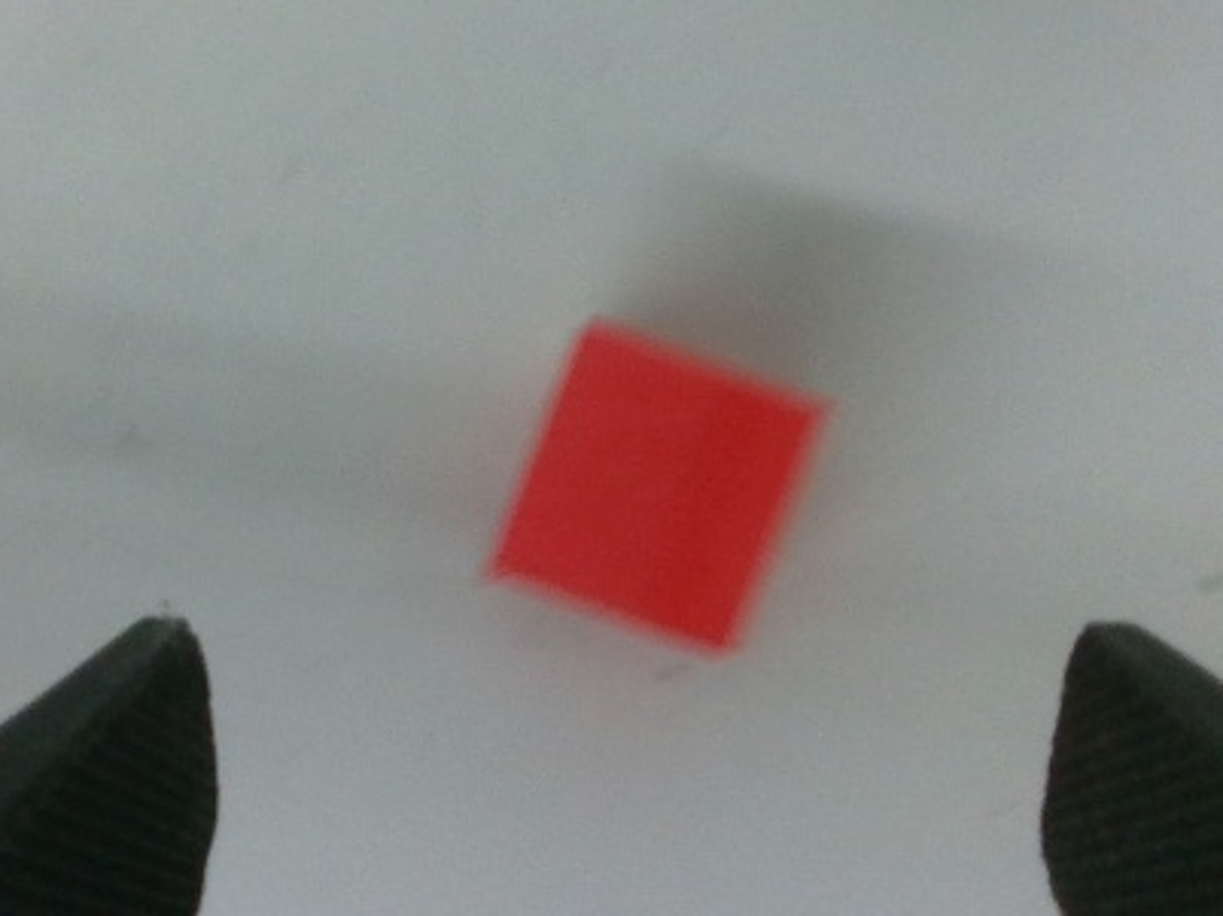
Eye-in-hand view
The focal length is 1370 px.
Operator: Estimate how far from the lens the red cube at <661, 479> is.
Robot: 0.225 m
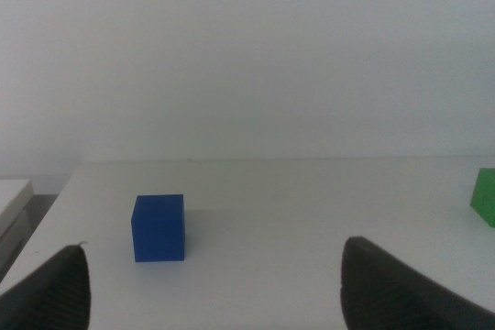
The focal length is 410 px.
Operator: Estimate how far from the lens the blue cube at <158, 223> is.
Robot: 0.404 m
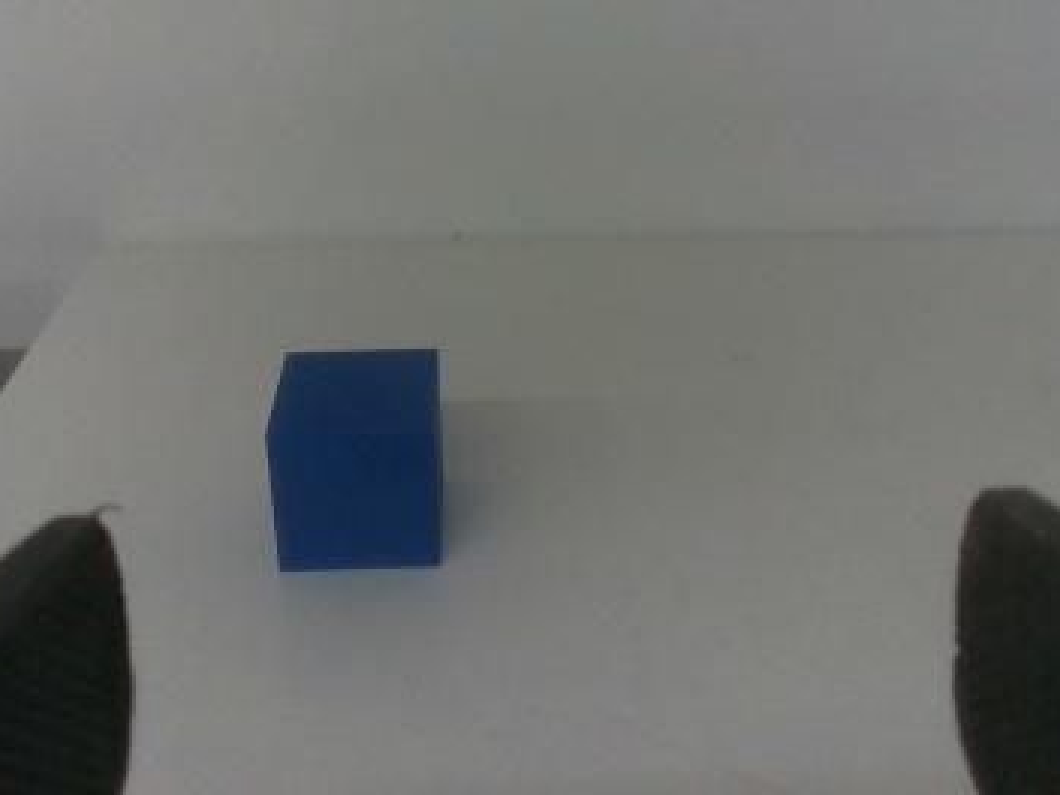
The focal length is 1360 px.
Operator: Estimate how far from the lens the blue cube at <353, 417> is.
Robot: 0.412 m
